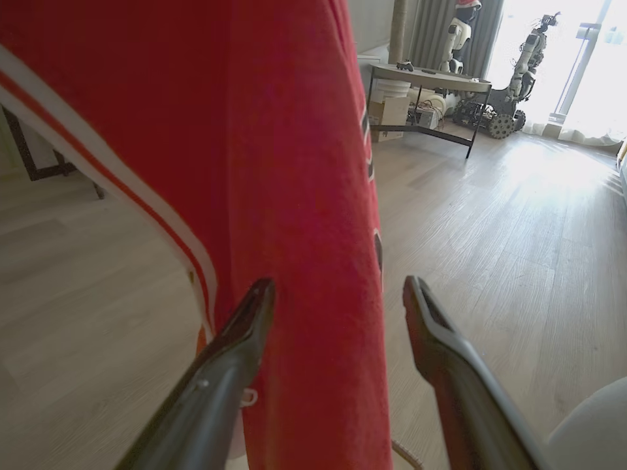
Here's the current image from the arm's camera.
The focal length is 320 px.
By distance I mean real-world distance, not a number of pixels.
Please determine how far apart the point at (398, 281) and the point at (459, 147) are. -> about 193.8 centimetres
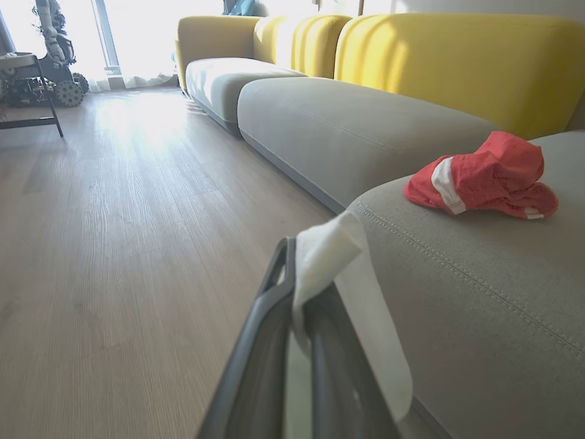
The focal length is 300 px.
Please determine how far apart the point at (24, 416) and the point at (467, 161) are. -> about 87.3 centimetres
